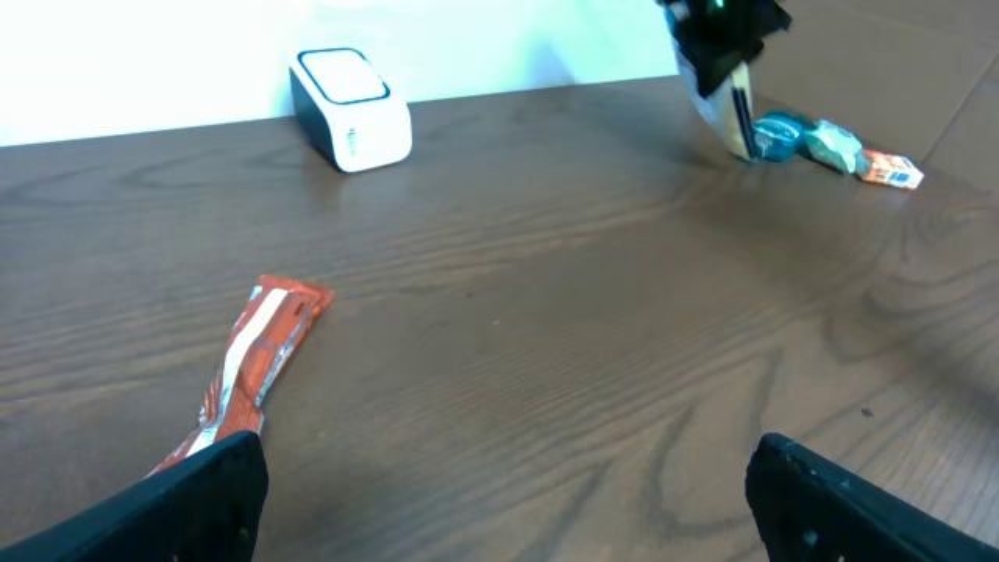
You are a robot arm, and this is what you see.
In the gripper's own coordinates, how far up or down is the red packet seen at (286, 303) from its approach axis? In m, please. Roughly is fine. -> The gripper should go 0.10 m down.
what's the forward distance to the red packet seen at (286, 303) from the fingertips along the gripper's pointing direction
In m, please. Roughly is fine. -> I'd say 0.24 m.
